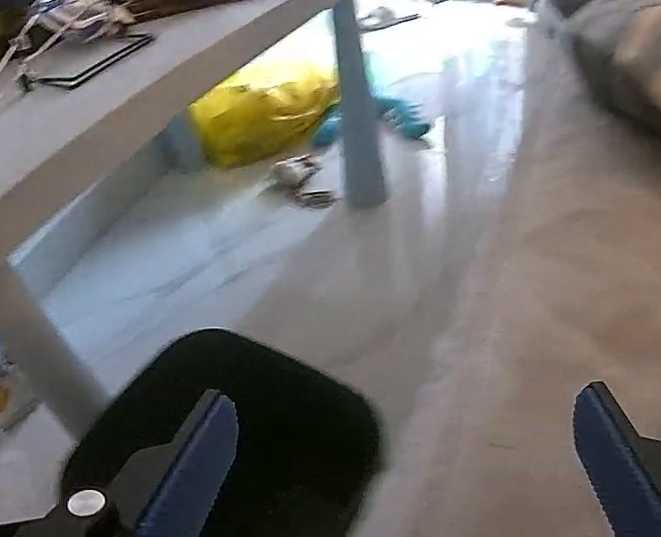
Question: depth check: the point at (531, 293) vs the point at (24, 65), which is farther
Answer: point at (24, 65)

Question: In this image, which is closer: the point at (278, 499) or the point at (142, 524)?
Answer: point at (142, 524)

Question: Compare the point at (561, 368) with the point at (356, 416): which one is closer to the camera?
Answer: point at (561, 368)

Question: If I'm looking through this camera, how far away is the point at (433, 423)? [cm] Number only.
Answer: 20.7

